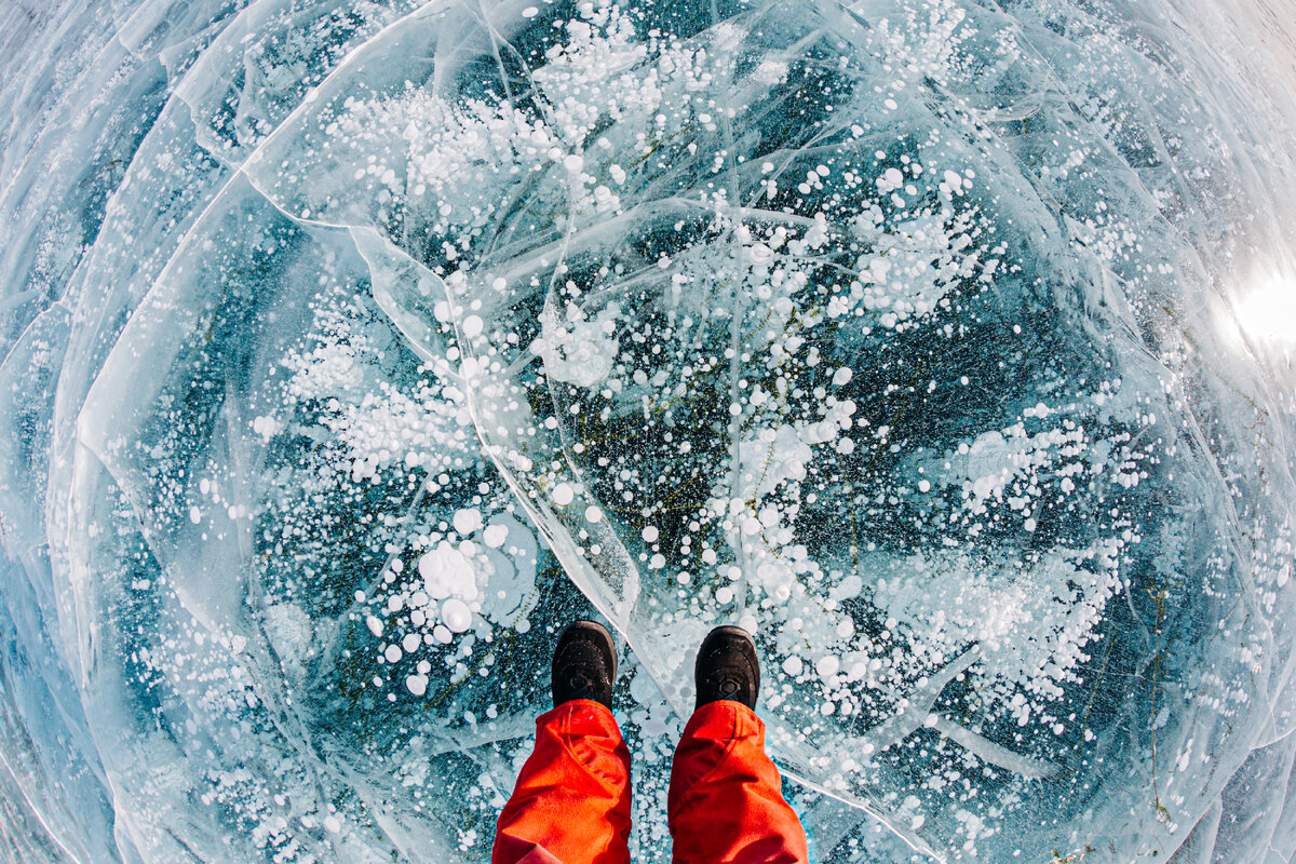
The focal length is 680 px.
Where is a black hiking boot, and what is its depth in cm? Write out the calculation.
Pixel: (727, 667)
Endpoints: (725, 699), (730, 628)
Apparent size = √((730 − 725)² + (699 − 628)²) = 71 px
Actual size ≈ 13.0 cm
Depth = focal length × actual size ÷ apparent size = 680 × 13.0 ÷ 71 = 124.5 cm
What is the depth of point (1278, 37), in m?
1.743
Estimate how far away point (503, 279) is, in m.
1.390
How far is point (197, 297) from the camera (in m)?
1.423
